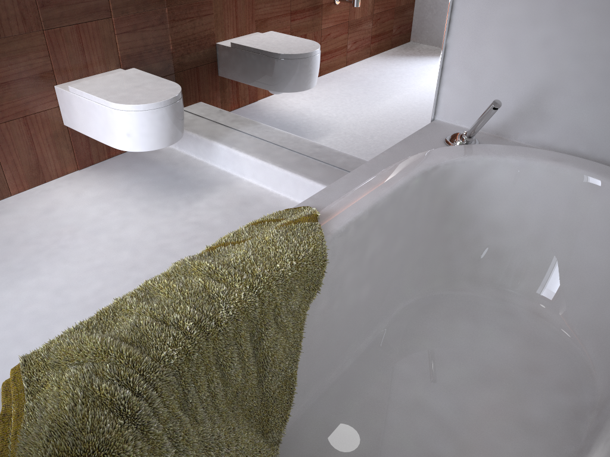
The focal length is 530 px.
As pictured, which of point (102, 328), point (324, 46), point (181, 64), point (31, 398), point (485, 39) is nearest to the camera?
point (31, 398)

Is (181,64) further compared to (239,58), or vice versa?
(181,64)

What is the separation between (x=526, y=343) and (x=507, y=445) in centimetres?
37

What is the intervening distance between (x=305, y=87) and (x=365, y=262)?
1056 millimetres

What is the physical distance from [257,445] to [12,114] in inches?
70.4

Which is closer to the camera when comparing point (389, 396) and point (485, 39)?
point (389, 396)

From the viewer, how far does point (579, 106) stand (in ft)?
5.17

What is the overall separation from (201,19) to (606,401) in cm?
215

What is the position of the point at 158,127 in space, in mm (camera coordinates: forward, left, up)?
(2084, 579, 398)

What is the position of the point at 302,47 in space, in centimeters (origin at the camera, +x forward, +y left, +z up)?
(211, 1, 72)

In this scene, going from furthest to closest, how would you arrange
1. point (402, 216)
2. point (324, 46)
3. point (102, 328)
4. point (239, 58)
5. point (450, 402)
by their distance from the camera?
point (239, 58), point (324, 46), point (402, 216), point (450, 402), point (102, 328)

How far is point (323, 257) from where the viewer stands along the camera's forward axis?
3.79 ft

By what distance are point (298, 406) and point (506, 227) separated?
85 centimetres

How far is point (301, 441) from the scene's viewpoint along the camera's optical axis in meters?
1.23

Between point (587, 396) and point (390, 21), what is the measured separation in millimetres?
1309

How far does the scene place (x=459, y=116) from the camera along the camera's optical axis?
1.83 m

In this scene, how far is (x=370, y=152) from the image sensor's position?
2.12 meters

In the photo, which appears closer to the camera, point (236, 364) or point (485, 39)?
point (236, 364)

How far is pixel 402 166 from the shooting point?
1.51 meters

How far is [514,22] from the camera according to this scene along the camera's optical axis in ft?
5.21

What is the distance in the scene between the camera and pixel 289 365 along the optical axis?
1.16 m

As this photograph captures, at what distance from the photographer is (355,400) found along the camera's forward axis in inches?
52.5

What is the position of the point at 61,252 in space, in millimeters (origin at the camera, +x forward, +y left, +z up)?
(1948, 900, -89)
